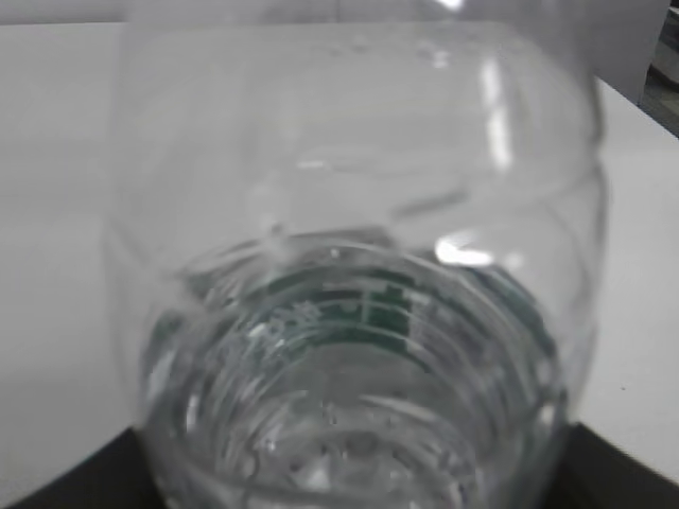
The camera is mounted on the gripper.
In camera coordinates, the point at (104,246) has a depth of 0.244 m.
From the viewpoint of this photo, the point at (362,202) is 0.285 m away.
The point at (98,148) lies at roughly 0.314 m from the camera.
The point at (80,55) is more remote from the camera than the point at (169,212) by 0.169 m.
